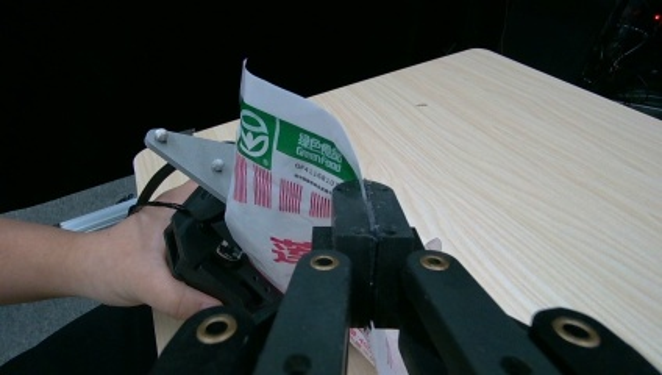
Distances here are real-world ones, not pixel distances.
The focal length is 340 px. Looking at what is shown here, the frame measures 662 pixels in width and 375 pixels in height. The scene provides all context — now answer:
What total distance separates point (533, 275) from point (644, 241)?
0.111 m

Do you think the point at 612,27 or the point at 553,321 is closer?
the point at 553,321

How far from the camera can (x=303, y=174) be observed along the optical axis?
118 millimetres

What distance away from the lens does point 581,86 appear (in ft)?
4.595

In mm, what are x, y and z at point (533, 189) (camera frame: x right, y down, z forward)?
(206, 3, 344)

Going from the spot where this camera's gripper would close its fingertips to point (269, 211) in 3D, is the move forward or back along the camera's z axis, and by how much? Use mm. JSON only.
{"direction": "forward", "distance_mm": 22}

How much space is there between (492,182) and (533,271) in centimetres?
10.9

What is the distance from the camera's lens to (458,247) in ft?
0.981

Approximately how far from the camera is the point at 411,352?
0.074 metres

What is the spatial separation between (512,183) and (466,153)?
63mm

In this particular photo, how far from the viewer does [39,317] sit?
3.242 feet

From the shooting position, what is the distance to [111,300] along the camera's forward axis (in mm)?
215

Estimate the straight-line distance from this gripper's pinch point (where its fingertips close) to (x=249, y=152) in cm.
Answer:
4.2

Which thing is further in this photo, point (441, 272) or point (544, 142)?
point (544, 142)

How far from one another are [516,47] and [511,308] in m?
1.394

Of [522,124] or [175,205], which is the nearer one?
[175,205]

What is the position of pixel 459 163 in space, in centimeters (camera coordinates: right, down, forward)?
(14.6, -2.7, 38.2)

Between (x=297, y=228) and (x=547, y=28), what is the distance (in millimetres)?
1509

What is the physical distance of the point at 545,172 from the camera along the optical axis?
0.361 metres

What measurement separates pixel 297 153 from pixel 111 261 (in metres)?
0.171

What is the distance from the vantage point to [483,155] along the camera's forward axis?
38.8 centimetres

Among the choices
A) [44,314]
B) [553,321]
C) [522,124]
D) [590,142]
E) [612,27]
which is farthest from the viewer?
[612,27]

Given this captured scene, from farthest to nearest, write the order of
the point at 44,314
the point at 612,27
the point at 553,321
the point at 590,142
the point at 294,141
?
the point at 612,27 → the point at 44,314 → the point at 590,142 → the point at 294,141 → the point at 553,321

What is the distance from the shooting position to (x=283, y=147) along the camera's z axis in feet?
0.367

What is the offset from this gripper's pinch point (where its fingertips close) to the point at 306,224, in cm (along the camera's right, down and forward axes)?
(-1.8, 0.8, 1.9)

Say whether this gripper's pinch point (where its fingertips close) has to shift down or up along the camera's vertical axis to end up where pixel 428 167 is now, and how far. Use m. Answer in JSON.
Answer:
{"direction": "up", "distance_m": 0.028}

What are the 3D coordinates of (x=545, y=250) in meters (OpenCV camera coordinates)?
(0.186, 0.055, 0.291)
